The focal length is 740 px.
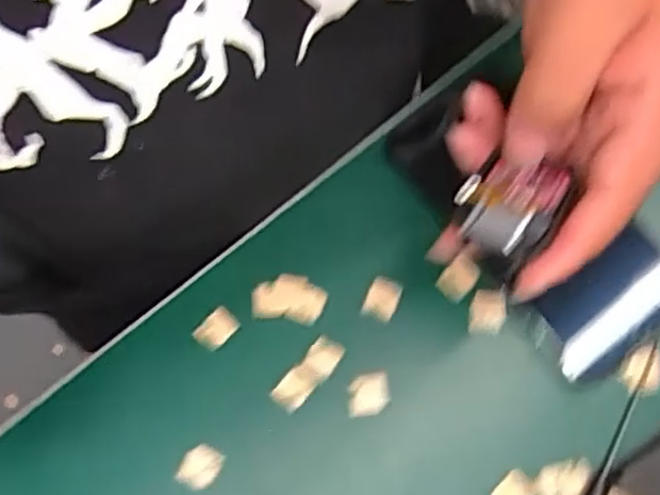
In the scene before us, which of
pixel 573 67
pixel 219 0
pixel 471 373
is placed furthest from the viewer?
pixel 471 373

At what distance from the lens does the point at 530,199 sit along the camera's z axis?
0.903 ft

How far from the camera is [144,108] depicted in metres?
0.30

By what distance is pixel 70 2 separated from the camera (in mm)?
243

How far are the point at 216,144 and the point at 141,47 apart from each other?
0.08 meters

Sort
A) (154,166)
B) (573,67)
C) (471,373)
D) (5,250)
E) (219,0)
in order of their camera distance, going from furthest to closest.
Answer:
(5,250) → (471,373) → (154,166) → (219,0) → (573,67)

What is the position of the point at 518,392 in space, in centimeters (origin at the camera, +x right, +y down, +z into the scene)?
(9.7, 7.4, 37.9)

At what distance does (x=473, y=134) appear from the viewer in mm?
290

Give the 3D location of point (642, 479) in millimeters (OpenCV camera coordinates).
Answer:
(147, 109, 349)

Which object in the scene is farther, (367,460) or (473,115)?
(367,460)

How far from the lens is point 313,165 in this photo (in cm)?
39.8

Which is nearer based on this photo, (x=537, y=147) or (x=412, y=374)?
(x=537, y=147)

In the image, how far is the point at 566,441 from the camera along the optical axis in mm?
363

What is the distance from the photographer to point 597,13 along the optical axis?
0.25 meters

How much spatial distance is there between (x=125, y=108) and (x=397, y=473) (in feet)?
0.78

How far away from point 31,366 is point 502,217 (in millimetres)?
441

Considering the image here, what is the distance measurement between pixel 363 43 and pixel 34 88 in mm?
158

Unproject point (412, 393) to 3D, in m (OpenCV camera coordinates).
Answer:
(0.045, 0.079, 0.403)

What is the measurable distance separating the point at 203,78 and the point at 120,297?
0.25 meters

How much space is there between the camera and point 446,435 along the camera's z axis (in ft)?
1.28

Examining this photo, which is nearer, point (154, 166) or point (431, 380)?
point (154, 166)

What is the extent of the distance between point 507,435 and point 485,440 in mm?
11

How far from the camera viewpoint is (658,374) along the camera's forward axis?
0.36 meters
